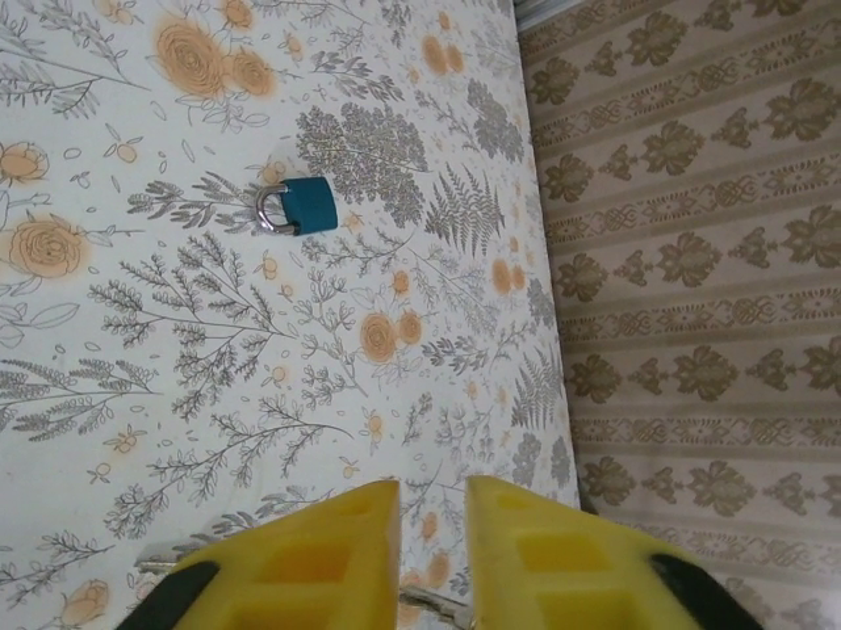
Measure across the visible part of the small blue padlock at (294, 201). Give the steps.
Physical span ≈ 3.7 cm
Edge pixels: (291, 178), (300, 234)
Apparent span = √((300 − 291)² + (234 − 178)²) = 57 px
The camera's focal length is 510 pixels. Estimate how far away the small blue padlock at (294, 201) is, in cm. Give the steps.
Depth = focal length × physical span / apparent span = 510 × 3.7 / 57 = 33.1 cm
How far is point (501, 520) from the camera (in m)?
0.073
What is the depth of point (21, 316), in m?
0.220
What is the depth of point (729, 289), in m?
0.602
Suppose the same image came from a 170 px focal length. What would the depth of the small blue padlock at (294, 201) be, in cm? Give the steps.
Depth = focal length × physical span / apparent span = 170 × 3.7 / 57 = 11.0 cm
